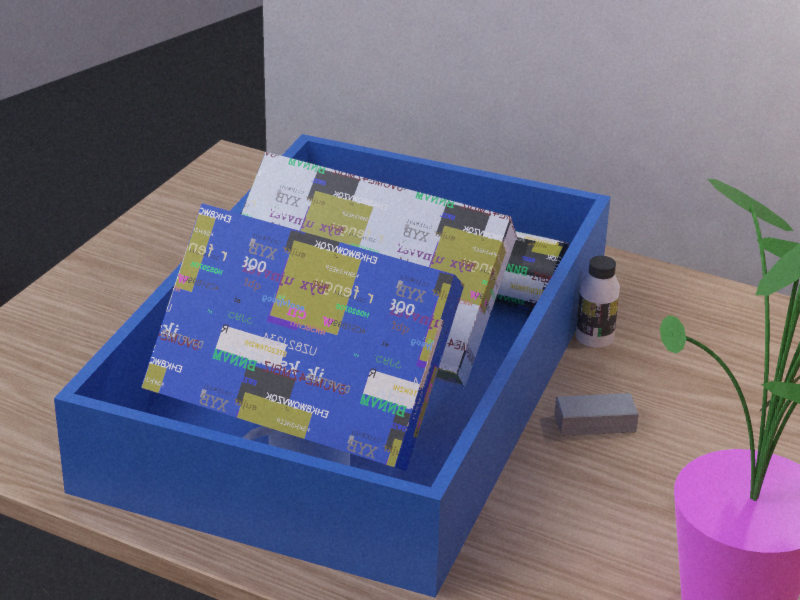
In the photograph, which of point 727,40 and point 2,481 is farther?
point 727,40

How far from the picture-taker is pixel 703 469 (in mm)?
1536

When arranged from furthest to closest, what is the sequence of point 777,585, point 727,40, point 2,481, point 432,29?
1. point 432,29
2. point 727,40
3. point 2,481
4. point 777,585

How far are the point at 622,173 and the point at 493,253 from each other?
51.9cm

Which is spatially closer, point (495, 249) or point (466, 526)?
point (466, 526)

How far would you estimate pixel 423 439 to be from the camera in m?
1.768

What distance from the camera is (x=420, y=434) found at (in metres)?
1.775

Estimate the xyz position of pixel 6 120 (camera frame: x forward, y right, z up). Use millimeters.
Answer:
(4101, -970, 443)

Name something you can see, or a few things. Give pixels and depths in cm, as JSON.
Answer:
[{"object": "bottle", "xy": [598, 303], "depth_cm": 189.0}]

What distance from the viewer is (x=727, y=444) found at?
1.778 metres

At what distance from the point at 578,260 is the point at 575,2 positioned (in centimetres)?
41.7

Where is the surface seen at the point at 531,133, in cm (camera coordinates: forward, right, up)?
(224.9, 17.8, 22.5)

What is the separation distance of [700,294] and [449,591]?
2.017 ft

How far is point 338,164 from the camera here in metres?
2.077

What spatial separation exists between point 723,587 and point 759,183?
77.4 cm

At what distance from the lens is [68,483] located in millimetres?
1676

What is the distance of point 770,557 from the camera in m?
1.448

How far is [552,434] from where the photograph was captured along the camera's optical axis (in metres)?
1.785
